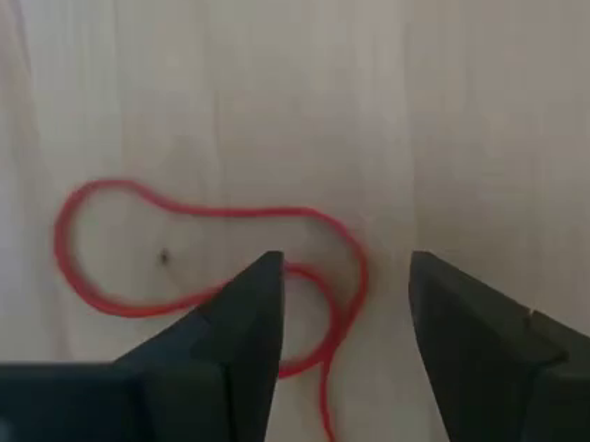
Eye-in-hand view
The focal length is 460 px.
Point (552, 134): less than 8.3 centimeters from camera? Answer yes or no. No
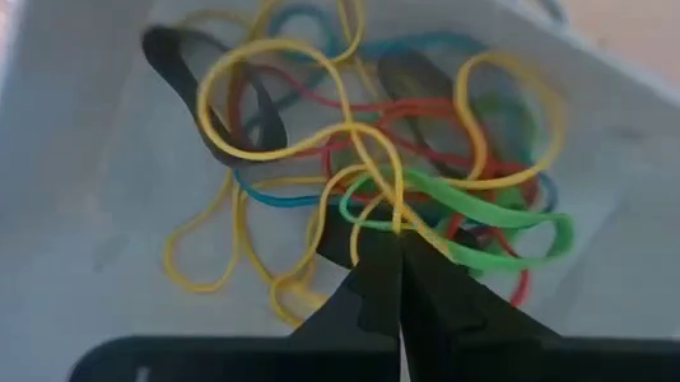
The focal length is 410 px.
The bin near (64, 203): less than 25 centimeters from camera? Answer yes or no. Yes
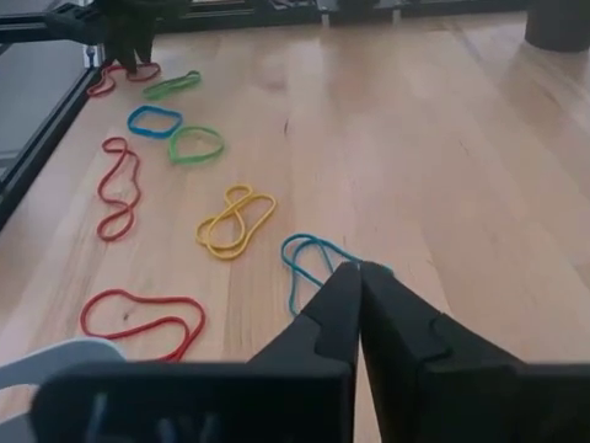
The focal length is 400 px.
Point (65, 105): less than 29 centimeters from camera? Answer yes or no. No
